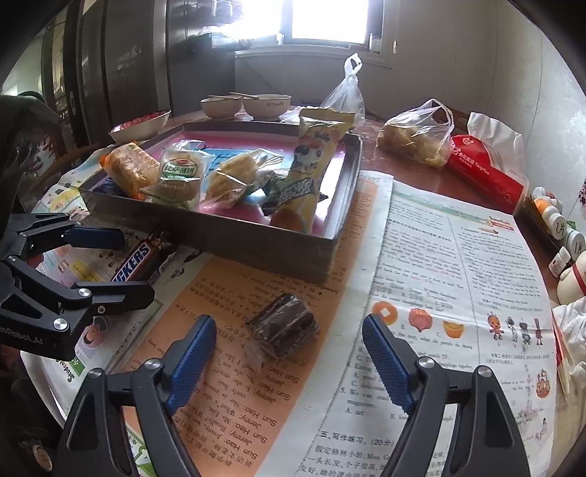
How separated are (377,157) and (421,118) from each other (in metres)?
0.137

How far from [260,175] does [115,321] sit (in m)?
0.156

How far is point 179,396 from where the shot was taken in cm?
6.4

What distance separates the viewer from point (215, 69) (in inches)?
33.84

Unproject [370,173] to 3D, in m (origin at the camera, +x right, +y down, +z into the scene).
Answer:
(0.103, -0.108, 0.264)

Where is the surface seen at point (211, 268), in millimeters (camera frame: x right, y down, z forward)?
(-57, 8, 154)

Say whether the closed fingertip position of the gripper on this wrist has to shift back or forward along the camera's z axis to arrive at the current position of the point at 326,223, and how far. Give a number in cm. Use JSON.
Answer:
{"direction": "forward", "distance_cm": 4.3}

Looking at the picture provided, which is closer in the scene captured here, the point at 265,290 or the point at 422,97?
the point at 265,290

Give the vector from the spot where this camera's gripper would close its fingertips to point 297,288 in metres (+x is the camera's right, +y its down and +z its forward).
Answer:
(0.003, -0.016, 0.017)

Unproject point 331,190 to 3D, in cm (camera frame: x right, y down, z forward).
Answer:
(3.9, -6.3, 20.7)

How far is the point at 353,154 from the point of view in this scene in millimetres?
255

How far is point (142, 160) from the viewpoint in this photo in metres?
0.177

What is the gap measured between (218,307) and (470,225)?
28.0cm

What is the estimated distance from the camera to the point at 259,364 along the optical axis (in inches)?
4.25

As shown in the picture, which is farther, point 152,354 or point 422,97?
point 422,97

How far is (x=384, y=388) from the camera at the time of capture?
0.332 feet

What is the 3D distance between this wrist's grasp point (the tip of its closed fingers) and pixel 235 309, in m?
0.036

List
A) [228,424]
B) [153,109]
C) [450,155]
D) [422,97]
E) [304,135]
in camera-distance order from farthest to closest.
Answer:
[422,97]
[153,109]
[450,155]
[304,135]
[228,424]

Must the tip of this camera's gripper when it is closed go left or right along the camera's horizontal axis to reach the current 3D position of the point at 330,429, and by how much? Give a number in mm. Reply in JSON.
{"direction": "right", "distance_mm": 19}

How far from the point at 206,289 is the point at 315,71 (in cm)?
134.9

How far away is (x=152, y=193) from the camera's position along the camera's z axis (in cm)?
13.1

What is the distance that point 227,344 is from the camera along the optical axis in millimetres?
117

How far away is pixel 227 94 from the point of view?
1.067 metres

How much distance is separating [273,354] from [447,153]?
1.370 ft

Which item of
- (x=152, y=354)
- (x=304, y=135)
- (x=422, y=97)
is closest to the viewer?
(x=152, y=354)

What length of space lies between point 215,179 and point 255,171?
0.033m

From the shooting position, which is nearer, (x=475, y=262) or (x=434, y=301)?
(x=434, y=301)
